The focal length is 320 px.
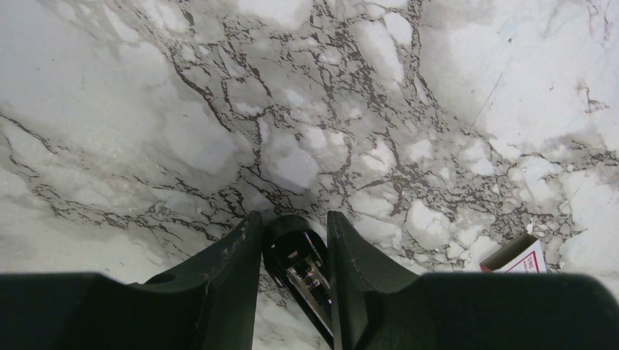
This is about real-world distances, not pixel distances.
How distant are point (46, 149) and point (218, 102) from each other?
6.7cm

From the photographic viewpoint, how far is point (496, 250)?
0.210 m

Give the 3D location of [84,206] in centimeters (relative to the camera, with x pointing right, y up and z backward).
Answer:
(-9.4, -1.2, -12.9)

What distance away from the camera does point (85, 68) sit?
11.5cm

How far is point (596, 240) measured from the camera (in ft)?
0.783

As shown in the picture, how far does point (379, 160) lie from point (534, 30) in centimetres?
10.9

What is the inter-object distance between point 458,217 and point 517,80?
8.4 cm

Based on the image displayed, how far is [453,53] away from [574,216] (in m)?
0.161

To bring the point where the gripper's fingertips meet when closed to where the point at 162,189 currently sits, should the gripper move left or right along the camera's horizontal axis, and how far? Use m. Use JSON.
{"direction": "left", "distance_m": 0.058}

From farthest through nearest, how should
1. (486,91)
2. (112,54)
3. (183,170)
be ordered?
(486,91) > (183,170) > (112,54)

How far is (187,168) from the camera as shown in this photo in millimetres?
137

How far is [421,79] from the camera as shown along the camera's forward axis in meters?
0.156

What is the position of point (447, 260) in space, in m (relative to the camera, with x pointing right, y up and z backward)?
(0.085, -0.052, -0.199)

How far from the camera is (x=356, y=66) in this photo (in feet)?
0.474

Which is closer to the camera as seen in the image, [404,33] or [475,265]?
[404,33]

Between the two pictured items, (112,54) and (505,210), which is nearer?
(112,54)

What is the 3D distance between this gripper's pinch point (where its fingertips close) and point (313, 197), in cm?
1.5

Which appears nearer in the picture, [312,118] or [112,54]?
[112,54]

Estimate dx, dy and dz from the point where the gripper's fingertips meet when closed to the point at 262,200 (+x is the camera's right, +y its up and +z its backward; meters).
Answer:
(-0.017, 0.008, -0.002)

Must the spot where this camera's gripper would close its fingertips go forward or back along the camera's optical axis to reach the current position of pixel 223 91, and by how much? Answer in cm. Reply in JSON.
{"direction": "back", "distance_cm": 1.8}

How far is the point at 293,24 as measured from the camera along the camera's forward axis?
13.1cm

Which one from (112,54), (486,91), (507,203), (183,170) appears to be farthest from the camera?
(507,203)

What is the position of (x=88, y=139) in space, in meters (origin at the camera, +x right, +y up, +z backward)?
(-0.088, 0.015, -0.123)

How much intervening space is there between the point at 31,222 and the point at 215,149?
0.078 metres

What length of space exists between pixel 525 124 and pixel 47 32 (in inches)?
9.08

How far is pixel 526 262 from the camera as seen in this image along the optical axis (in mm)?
206

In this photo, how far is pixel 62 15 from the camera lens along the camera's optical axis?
0.109 m
